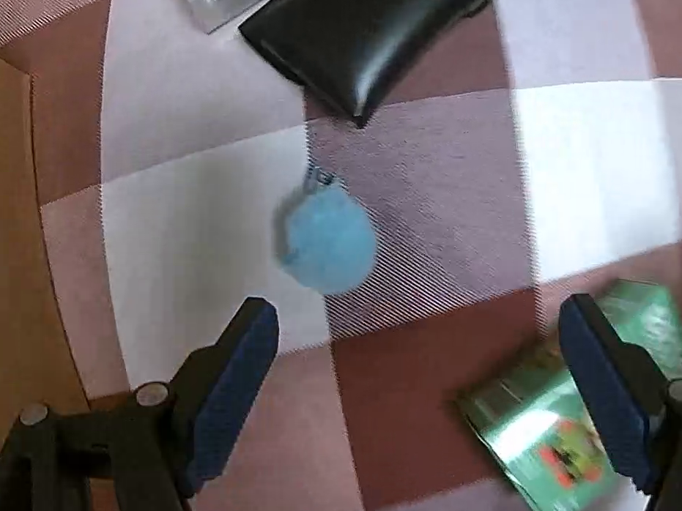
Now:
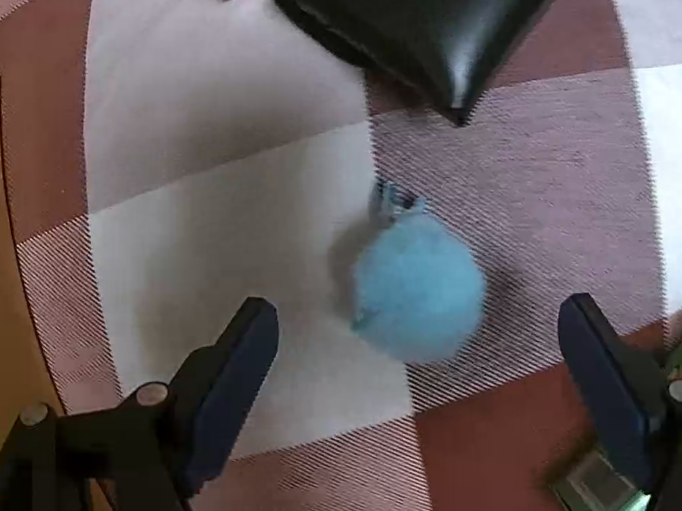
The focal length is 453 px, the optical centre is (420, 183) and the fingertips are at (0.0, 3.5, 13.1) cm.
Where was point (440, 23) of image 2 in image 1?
[352, 57]
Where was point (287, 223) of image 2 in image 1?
[245, 193]
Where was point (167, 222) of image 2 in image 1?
[159, 192]
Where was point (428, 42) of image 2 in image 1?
[342, 71]
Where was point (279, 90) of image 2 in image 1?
[244, 100]
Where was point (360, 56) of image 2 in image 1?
[299, 79]
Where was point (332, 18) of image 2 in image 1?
[281, 52]
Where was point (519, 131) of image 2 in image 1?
[416, 134]
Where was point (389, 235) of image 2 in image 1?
[311, 200]
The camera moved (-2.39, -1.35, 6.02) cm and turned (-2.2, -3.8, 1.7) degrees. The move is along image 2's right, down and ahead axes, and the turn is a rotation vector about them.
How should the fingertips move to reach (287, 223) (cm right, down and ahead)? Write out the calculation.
Match in image 1: (245, 193)
Lens distortion: small
Without the rotation = (245, 193) rotated by (2.2, 3.8, -1.7) degrees = (279, 180)
Disparity in y = 180 - 223 = -43 px
Pixels from centre = 180 - 183 = -3 px
Depth = (focal length * move down - pixels from centre * move ahead) / disparity = (453 * (-1.35) - (-3) * 6.02) / (-43) = (-611.55 - (-18.06)) / (-43) = -593.49 / (-43) = 13.8 cm
Right of the camera: about -4.2 cm
Down from the camera: about 1.3 cm
Offset = (right, down, depth) - fingertips = (-4.2, 1.3, 13.8) - (0.0, 3.5, 13.1) = (-4.2, -2.2, 0.7) cm
Between the fingers? no
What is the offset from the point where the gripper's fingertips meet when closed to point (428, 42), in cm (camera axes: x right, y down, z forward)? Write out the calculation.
Match in image 1: (342, 71)
Lens distortion: small
Without the rotation = (342, 71) rotated by (2.2, 3.8, -1.7) degrees = (368, 55)
Disparity in x = 368 - 428 = -60 px
Pixels from centre = 368 - 420 = -52 px
Depth = (focal length * move right - pixels from centre * move ahead) / disparity = (453 * (-2.39) - (-52) * 6.02) / (-60) = (-1082.67 - (-313.04)) / (-60) = -769.63 / (-60) = 12.8 cm
Right of the camera = (x - centre x) * depth / focal length = (428 - 420) * 12.8 / 453 = 0.2 cm
Down from the camera = (y - centre y) * depth / focal length = (42 - 183) * 12.8 / 453 = -4.0 cm
Offset = (right, down, depth) - fingertips = (0.2, -4.0, 12.8) - (0.0, 3.5, 13.1) = (0.2, -7.5, -0.3) cm
Between the fingers? no
